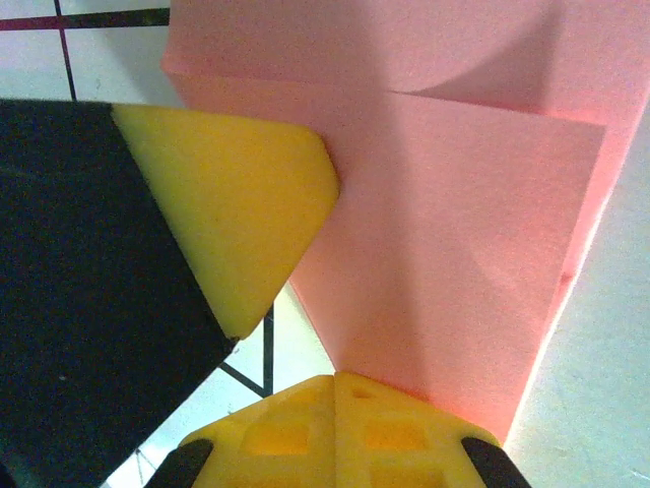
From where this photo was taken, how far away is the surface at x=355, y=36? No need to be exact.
70 millimetres.
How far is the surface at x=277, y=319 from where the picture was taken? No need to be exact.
106 millimetres.
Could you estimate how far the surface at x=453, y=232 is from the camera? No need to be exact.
69 millimetres.
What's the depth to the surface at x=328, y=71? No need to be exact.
75 millimetres.
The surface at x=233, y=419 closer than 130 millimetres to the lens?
Yes.
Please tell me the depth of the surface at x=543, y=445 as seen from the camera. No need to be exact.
70 millimetres.
